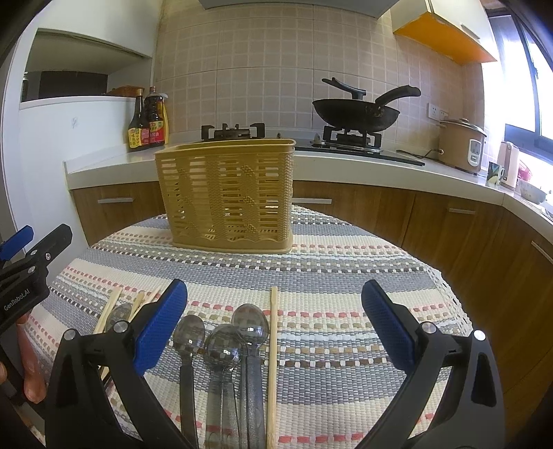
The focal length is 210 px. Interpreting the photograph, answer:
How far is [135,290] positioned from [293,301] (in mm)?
195

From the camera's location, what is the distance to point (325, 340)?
0.557 feet

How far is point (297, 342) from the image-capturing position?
16.9cm

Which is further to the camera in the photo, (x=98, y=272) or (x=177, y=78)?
(x=177, y=78)

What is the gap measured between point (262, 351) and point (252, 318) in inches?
1.42

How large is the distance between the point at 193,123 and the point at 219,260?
2.912 ft

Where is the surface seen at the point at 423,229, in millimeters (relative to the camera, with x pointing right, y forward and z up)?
(406, 484, -15)

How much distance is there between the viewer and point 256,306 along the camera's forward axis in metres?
0.209

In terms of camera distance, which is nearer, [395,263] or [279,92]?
[395,263]

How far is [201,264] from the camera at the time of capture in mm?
269

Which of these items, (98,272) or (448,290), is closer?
(448,290)

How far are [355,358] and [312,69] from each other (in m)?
1.052

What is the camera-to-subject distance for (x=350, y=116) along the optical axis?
0.569 meters

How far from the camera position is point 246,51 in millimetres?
743

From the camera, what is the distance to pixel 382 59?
0.724 meters

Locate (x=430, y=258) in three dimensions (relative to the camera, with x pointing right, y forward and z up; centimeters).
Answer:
(48.3, 52.8, -10.8)

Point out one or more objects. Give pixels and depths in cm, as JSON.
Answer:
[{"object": "single chopstick", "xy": [273, 345], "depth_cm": 16.6}, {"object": "striped cloth", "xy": [346, 276], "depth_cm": 24.6}, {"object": "yellow basket", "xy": [226, 193], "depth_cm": 25.5}]

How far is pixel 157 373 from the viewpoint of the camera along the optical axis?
129 millimetres
